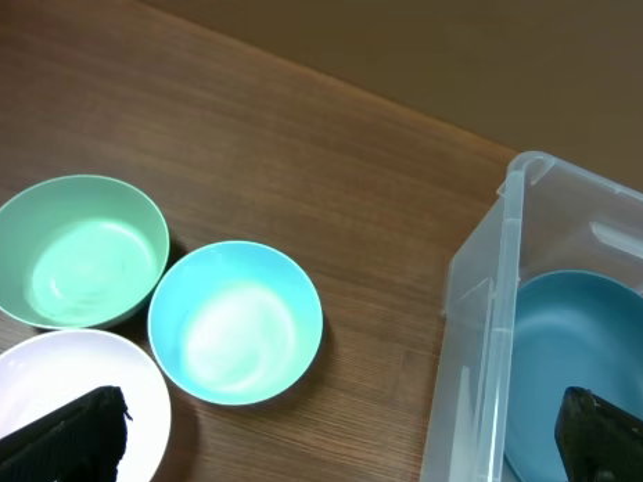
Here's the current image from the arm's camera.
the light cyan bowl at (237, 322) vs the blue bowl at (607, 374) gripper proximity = light cyan bowl
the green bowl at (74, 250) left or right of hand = left
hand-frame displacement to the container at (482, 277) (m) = right 0.10, down 0.09, forward 0.21
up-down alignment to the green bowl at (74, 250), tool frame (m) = down 0.08
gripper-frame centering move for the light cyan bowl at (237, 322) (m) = left 0.09, down 0.14
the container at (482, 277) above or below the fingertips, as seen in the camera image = above
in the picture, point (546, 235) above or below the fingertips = above
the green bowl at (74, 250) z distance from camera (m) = 0.36
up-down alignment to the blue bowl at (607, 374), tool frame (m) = down 0.20
